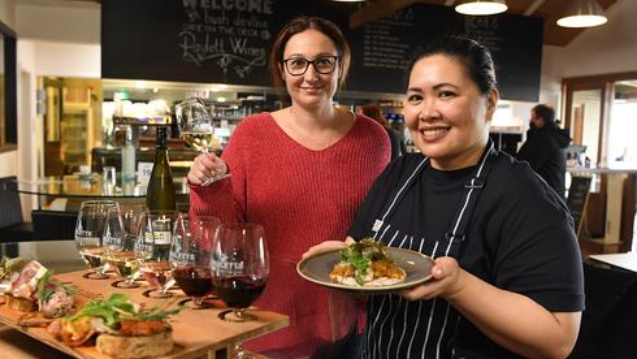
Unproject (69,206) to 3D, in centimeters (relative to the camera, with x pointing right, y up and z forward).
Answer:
(-175, -19, 436)

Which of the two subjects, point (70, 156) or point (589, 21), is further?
point (70, 156)

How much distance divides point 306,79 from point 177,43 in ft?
16.9

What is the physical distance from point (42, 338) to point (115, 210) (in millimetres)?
428

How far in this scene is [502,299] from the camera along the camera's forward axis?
1.08m

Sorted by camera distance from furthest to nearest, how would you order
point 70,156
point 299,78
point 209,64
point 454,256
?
point 70,156
point 209,64
point 299,78
point 454,256

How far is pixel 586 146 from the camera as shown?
8.62 meters

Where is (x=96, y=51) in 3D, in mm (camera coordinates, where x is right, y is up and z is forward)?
(-3234, 1867, 9106)

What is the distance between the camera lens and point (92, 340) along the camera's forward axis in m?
0.98

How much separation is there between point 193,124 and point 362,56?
5.92 metres

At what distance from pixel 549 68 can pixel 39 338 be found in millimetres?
9167

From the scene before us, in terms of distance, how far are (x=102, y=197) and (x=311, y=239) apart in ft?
6.61

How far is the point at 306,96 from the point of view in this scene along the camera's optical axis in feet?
5.47

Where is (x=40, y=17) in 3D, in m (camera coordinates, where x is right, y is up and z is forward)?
(-3.03, 1.76, 6.84)

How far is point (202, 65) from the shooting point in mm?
6594

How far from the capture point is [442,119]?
123cm

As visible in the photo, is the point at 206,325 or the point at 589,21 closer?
the point at 206,325

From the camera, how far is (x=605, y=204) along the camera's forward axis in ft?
26.0

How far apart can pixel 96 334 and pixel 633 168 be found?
26.8ft

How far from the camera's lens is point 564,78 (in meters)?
9.01

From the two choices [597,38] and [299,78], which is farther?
[597,38]

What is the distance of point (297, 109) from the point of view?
1750mm

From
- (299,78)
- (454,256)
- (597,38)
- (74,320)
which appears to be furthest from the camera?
(597,38)
